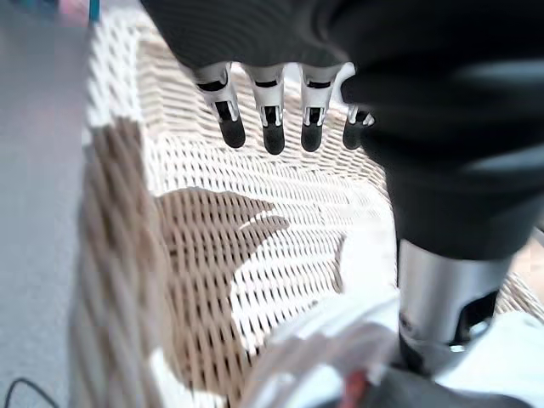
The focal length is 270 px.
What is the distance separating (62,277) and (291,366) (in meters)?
0.161

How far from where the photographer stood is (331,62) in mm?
79

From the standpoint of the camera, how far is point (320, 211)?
256mm

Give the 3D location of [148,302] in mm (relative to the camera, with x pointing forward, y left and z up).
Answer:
(98, 48, -31)

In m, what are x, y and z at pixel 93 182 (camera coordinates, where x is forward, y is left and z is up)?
(0.109, 0.076, 0.015)

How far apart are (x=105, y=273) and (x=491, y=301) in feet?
0.390

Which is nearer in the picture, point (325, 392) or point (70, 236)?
point (325, 392)

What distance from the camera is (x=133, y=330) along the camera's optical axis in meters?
0.091

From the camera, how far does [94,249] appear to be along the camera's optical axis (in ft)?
0.321

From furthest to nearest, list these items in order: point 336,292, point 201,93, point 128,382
1. point 336,292
2. point 201,93
3. point 128,382

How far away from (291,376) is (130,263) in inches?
3.32

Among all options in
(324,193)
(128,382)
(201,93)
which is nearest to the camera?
(128,382)

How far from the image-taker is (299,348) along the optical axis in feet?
0.445

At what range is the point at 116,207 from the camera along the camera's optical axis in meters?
0.108

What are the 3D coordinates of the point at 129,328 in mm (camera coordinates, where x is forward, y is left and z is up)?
(91, 51, -38)

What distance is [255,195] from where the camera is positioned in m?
0.226

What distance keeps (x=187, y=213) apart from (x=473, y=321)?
0.163 meters

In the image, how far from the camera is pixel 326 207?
0.868ft

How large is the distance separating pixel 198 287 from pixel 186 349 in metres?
0.034

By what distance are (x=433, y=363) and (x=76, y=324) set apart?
11.3 centimetres

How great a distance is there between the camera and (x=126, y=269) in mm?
99

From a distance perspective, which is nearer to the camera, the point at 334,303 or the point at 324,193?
the point at 334,303

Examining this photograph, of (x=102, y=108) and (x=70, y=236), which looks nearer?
(x=102, y=108)
